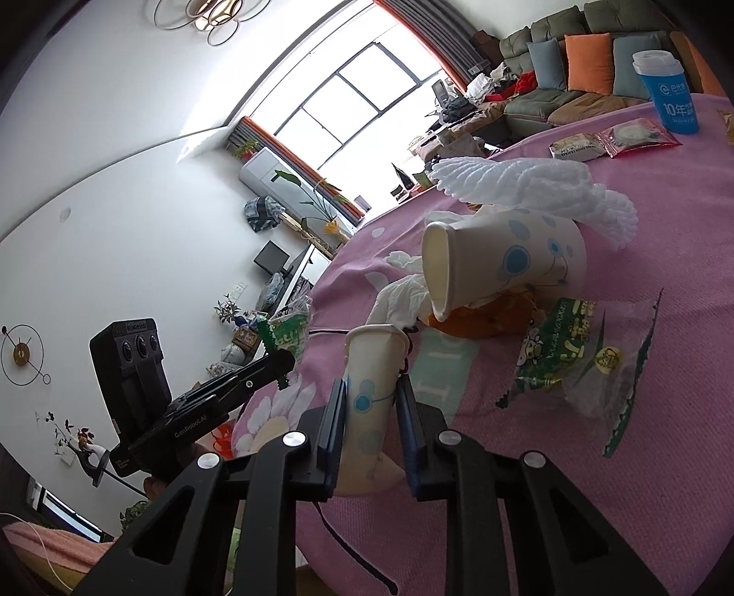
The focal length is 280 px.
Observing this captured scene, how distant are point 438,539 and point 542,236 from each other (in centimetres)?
13.8

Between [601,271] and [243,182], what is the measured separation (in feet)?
12.68

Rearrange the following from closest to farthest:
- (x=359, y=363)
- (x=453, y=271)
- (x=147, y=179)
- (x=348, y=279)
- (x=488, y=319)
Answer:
(x=453, y=271) < (x=359, y=363) < (x=488, y=319) < (x=348, y=279) < (x=147, y=179)

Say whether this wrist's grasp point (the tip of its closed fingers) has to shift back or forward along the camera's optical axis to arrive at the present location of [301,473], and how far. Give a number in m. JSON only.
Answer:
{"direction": "back", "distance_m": 0.061}

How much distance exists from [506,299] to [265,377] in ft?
0.58

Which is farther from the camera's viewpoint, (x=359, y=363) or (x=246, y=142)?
(x=246, y=142)

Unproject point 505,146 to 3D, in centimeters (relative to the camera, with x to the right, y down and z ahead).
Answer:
(108.6, -137.8, 176.1)

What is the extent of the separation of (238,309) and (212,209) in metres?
1.26

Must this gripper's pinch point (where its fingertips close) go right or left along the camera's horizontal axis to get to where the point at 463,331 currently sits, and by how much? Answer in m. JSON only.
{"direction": "right", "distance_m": 0.054}

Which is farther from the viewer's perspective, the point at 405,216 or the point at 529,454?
the point at 405,216

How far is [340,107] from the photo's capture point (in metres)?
3.74

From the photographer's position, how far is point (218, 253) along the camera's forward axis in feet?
7.75

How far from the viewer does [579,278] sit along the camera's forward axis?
101 mm

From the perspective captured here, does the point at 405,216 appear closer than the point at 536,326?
No

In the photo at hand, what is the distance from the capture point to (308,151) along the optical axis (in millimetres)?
4240

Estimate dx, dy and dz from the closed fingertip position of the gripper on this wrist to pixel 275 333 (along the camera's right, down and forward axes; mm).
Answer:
(-77, -24, 89)

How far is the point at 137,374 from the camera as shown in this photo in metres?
0.17

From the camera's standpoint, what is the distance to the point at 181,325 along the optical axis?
1791 mm

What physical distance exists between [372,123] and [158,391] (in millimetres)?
4968

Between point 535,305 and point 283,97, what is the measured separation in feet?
15.05

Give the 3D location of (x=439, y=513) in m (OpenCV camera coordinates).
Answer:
(0.033, 0.091, 0.106)

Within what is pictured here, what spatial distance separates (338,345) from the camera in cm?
27.9

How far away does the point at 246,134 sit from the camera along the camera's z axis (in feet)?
9.52

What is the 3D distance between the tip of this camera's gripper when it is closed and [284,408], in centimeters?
18.4

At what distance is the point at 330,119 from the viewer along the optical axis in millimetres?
3893

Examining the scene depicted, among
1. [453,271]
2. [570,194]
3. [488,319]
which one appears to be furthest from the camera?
[488,319]

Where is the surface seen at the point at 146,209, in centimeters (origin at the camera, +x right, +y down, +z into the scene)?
(-207.2, -101.4, 186.0)
